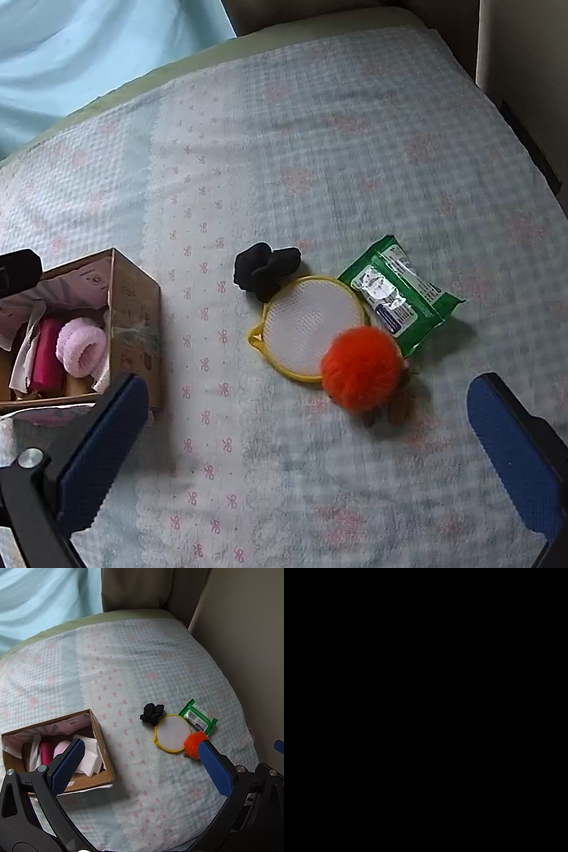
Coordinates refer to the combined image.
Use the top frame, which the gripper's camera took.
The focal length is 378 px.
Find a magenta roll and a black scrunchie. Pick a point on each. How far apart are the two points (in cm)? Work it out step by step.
Magenta roll: at (47, 355), depth ≈ 41.6 cm
Black scrunchie: at (266, 268), depth ≈ 38.8 cm
Difference in the image plane ≈ 33.4 cm
Depth difference = 41.6 - 38.8 = 2.8 cm
Total distance = sqrt(difference in the image plane^2 + depth difference^2) = sqrt(33.4^2 + 2.8^2) = 33.5 cm
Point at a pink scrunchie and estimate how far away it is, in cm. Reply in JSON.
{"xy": [82, 346], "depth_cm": 40.2}
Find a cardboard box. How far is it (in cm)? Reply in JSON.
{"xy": [134, 305], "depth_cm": 39.4}
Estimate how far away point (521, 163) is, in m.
0.40
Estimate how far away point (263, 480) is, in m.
0.33
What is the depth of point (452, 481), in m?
0.28
